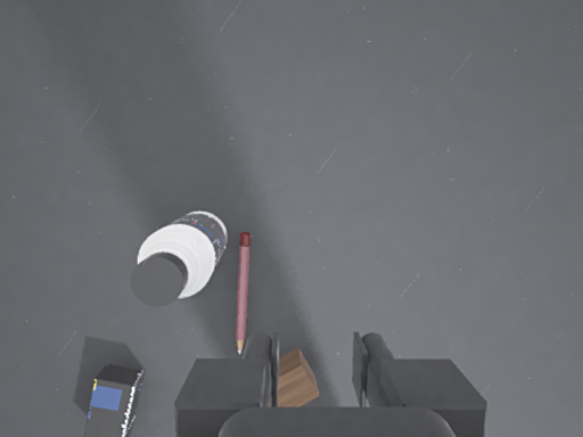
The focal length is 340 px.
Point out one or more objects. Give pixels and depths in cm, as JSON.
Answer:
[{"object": "block", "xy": [295, 380], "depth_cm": 31.9}, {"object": "pencil", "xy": [243, 288], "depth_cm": 32.7}, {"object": "bottle", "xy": [179, 258], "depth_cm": 20.7}, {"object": "box", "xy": [114, 402], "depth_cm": 31.7}]

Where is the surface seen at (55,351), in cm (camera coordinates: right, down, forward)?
(-23.0, 12.9, 33.2)

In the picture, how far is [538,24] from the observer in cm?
32.1

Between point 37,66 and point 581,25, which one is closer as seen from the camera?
point 37,66

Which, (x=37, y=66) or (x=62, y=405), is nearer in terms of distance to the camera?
(x=37, y=66)

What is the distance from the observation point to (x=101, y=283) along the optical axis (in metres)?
0.326

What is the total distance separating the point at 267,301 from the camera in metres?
0.340

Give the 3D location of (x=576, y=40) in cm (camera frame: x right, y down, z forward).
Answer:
(27.3, -17.1, 32.5)

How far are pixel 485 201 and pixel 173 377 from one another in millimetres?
361

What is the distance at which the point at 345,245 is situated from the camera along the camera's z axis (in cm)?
33.8

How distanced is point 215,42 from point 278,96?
0.071 metres

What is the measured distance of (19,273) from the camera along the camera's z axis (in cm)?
31.9

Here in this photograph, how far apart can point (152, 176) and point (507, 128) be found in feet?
1.130

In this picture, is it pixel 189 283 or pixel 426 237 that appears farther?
pixel 426 237

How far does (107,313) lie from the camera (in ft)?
1.083

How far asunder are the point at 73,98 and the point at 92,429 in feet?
1.000

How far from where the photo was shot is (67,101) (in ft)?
0.987

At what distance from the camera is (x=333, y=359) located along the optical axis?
354 mm
